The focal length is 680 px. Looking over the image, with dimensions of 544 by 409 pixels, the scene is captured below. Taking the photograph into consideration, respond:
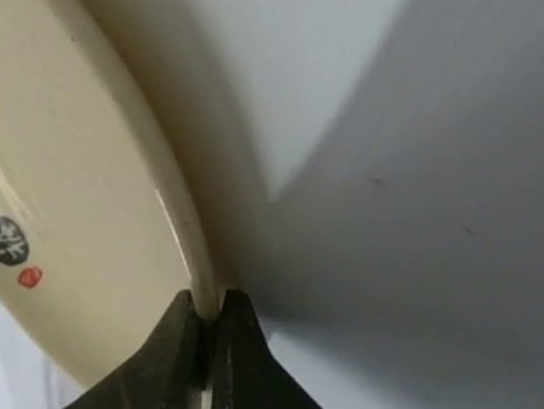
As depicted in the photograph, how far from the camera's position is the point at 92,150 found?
0.158 metres

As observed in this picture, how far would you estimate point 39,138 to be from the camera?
17.7cm

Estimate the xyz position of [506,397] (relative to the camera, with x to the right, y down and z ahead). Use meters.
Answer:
(0.035, 0.029, 0.102)

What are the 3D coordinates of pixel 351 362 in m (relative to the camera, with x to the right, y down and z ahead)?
(0.015, 0.029, 0.127)

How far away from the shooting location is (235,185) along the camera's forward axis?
4.83 inches

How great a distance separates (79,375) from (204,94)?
0.131 m

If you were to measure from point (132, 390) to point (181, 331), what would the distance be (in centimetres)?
2.5

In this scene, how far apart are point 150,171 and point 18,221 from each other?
0.109m

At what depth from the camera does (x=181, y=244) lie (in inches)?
5.10

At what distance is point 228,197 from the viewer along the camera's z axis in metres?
0.127

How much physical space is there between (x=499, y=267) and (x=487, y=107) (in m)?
0.023

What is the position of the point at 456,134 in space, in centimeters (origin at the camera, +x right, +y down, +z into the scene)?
(2.2, -0.8, 8.4)

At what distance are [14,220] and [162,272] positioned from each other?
7.7 centimetres

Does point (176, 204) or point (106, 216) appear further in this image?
point (106, 216)

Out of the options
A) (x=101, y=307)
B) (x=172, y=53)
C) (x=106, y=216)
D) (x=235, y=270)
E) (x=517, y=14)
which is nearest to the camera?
(x=517, y=14)

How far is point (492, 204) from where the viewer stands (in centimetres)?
8.6

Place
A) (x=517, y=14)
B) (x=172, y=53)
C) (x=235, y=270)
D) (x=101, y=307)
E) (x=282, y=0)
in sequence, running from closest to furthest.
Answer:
(x=517, y=14) < (x=282, y=0) < (x=172, y=53) < (x=235, y=270) < (x=101, y=307)

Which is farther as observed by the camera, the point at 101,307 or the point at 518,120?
the point at 101,307

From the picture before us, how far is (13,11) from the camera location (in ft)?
0.492

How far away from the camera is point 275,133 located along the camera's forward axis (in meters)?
0.109

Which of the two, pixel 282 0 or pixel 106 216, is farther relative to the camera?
pixel 106 216

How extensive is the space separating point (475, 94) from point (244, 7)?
0.038m

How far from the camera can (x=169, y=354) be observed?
10.2 cm
